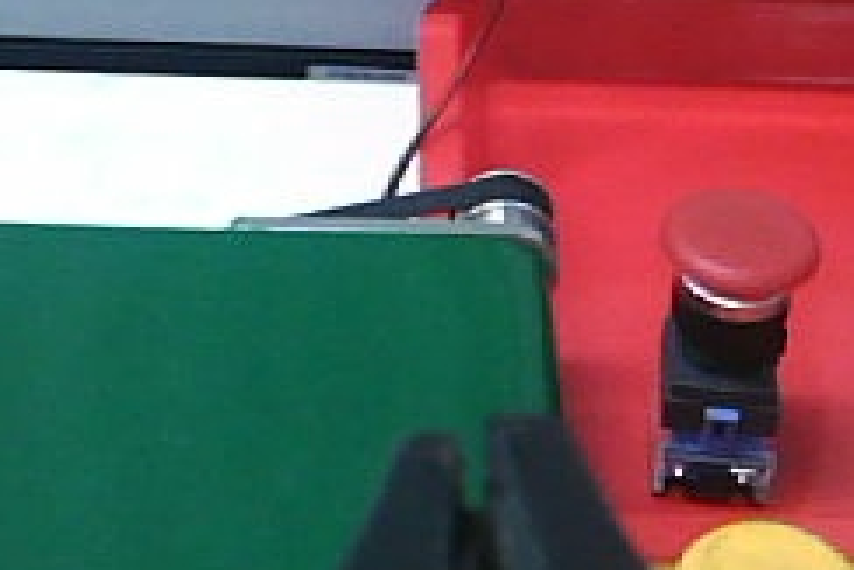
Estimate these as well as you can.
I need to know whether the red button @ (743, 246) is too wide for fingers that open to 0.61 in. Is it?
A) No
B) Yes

B

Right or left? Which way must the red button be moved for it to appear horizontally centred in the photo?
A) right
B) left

B

